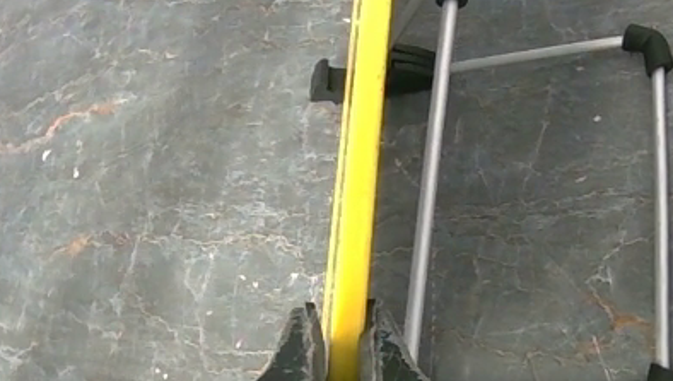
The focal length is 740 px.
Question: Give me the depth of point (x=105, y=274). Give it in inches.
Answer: 18.6in

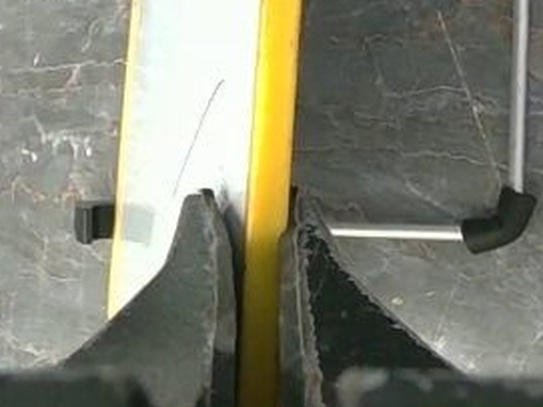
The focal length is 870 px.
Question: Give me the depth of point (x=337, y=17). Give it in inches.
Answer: 12.0in

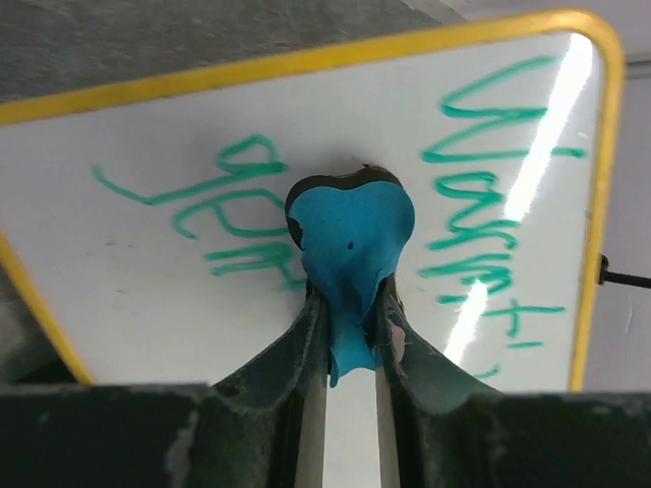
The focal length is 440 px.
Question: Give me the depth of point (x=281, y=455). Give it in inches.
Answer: 2.1in

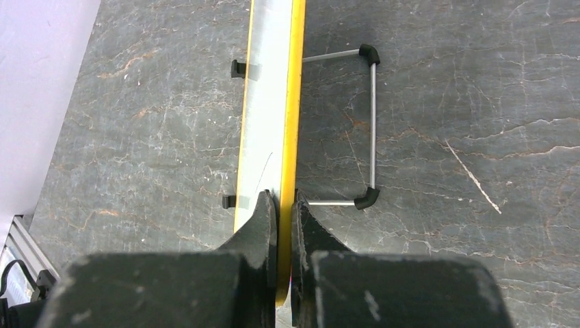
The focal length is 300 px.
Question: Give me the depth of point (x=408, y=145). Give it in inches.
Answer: 10.2in

